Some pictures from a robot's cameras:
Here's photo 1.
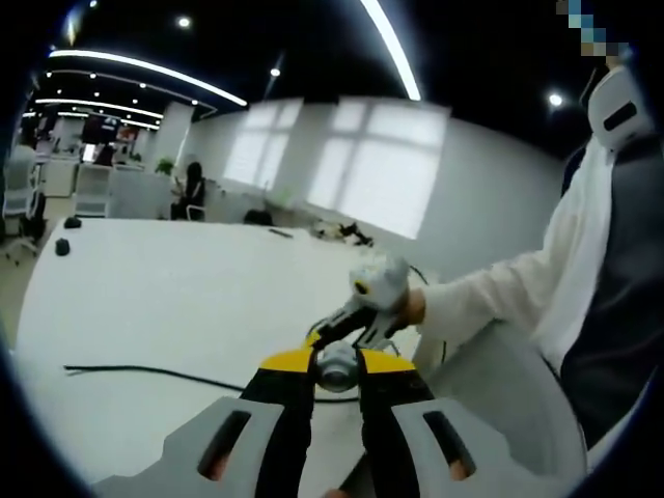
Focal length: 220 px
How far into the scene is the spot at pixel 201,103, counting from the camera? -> approximately 3.51m
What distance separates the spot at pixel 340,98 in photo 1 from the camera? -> approximately 2.65m
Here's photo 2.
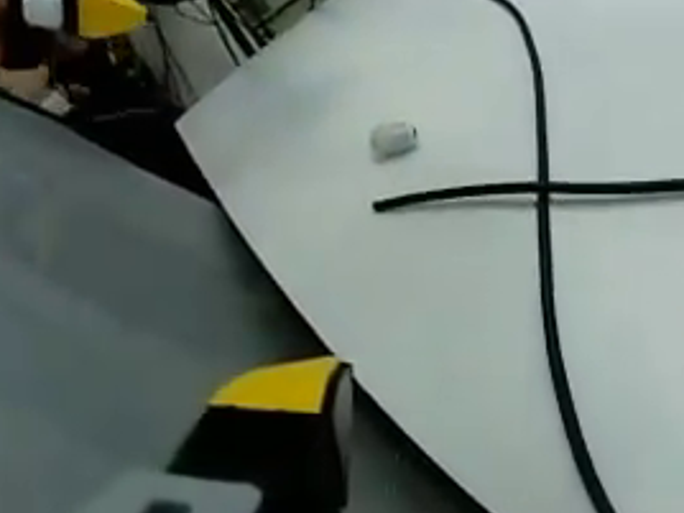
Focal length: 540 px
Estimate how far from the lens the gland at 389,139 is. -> approximately 0.38m
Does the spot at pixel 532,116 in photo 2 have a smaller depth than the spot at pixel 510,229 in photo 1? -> yep
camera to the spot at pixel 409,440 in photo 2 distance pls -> approximately 0.25m
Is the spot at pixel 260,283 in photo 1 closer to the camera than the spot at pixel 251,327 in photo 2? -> nope
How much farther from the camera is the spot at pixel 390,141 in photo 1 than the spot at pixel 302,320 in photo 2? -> 2.04m
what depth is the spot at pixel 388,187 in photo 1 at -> approximately 2.45m
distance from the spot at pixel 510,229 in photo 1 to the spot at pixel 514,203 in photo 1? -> approximately 0.30m
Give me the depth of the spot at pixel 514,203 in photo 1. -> approximately 1.79m
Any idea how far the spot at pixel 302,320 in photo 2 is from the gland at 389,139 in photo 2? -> approximately 0.14m
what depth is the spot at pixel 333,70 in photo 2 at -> approximately 0.52m
